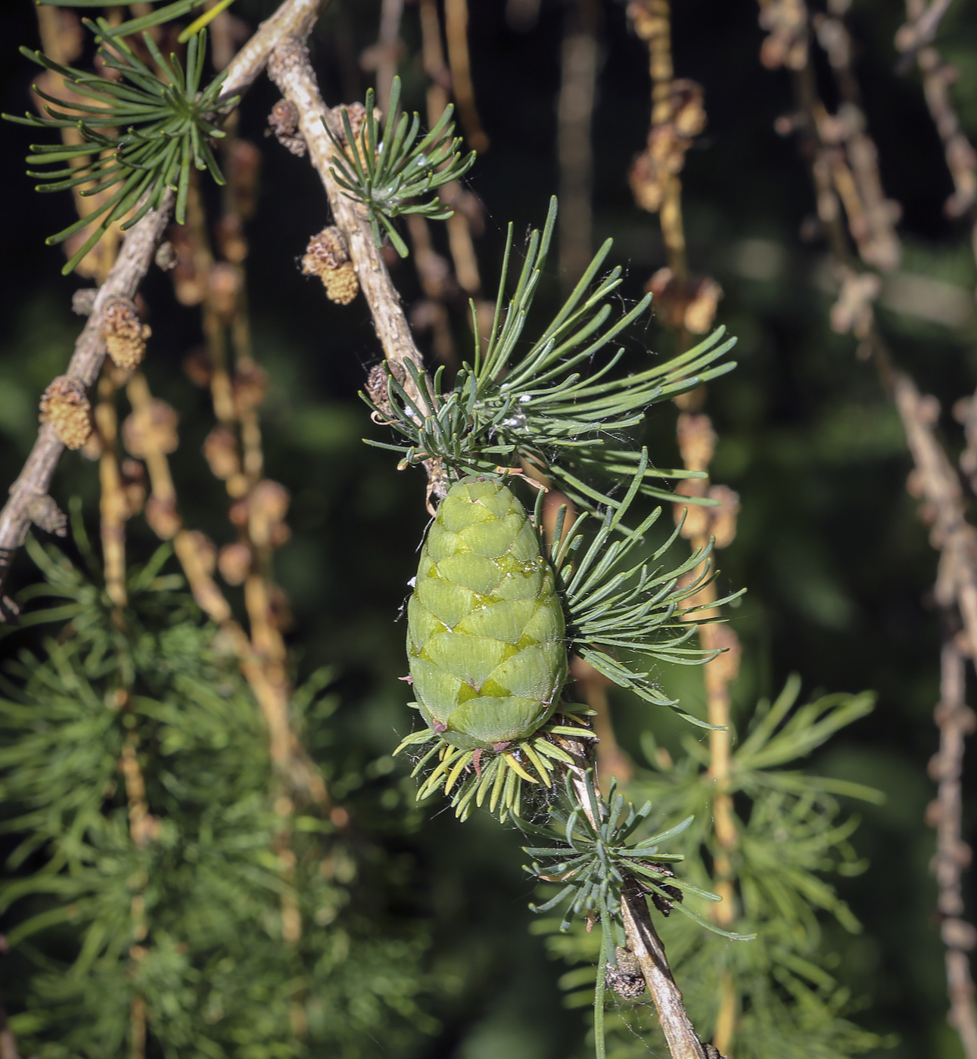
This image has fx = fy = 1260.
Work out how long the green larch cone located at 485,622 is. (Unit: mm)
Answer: 31 mm.
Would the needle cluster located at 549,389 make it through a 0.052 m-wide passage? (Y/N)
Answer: Y.
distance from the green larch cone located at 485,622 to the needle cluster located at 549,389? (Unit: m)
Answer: 0.034 m.
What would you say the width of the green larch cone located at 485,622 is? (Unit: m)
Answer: 0.017 m.
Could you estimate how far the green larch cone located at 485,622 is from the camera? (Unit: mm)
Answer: 143 mm.
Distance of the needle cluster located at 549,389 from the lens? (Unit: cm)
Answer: 16.0 cm.
